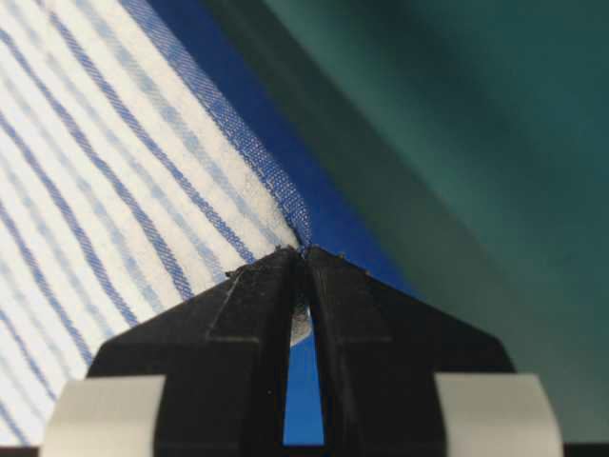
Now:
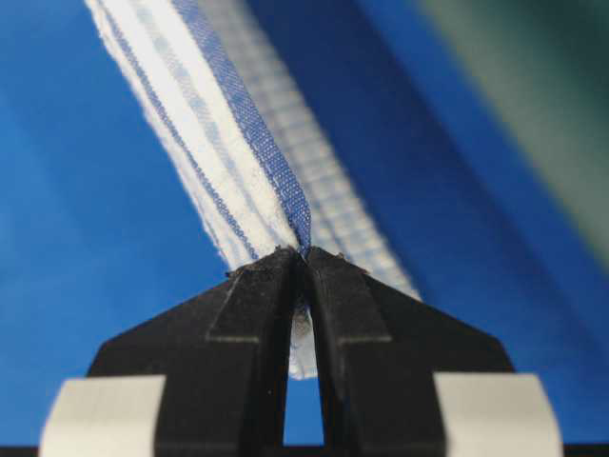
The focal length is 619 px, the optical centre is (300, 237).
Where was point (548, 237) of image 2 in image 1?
[357, 256]
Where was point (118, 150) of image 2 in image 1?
out of view
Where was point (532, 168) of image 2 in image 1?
[329, 173]
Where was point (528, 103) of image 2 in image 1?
[312, 92]
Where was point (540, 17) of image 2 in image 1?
out of view
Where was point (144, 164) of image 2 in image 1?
out of view
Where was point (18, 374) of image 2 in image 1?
out of view
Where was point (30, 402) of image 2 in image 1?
out of view
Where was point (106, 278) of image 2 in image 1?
out of view
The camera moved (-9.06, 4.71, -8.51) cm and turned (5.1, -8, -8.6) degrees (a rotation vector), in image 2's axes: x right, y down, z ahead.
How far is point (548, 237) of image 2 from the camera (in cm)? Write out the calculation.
Same point in image 1: (357, 256)
Lens distortion: small
Corrected for the turn = (357, 256) rotated by (-5.1, 8, 8.6) degrees = (439, 328)
Disparity in x = 439 - 548 = -109 px
Pixels from centre = 439 - 300 = 139 px
Depth = (focal length · move right - pixels from centre · move ahead) / disparity = (619 · (-9.06) - 139 · (-8.51)) / (-109) = (-5608.14 - (-1182.89)) / (-109) = -4425.25 / (-109) = 40.6 cm
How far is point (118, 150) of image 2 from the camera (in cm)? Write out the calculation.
Same point in image 1: out of view, so can't triangulate
Depth by eye ≈ 39.2 cm
